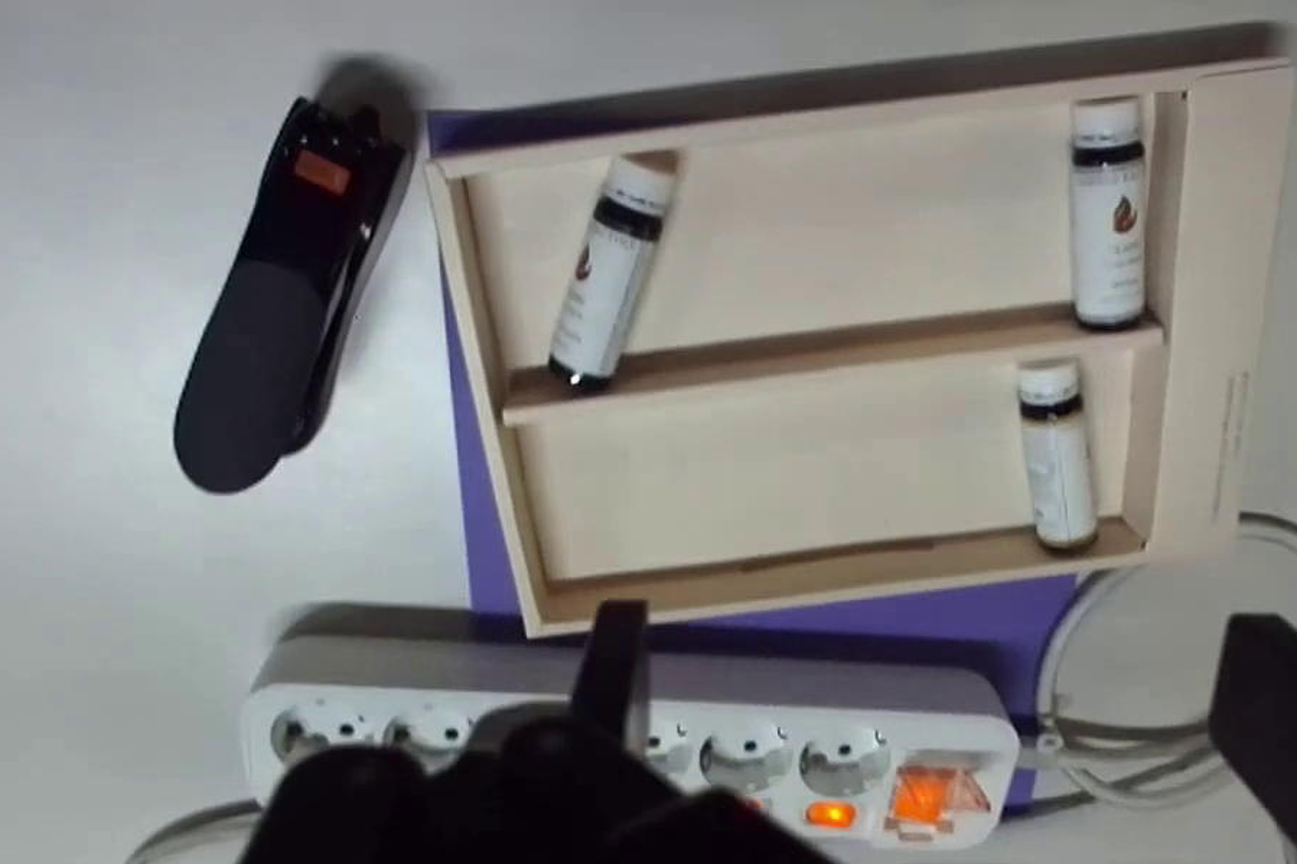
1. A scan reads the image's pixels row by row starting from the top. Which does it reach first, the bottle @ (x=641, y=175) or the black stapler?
The bottle
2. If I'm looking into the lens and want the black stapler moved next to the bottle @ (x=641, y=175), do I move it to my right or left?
Left
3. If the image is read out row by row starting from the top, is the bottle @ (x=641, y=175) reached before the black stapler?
Yes
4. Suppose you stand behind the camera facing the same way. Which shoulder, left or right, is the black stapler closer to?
Left
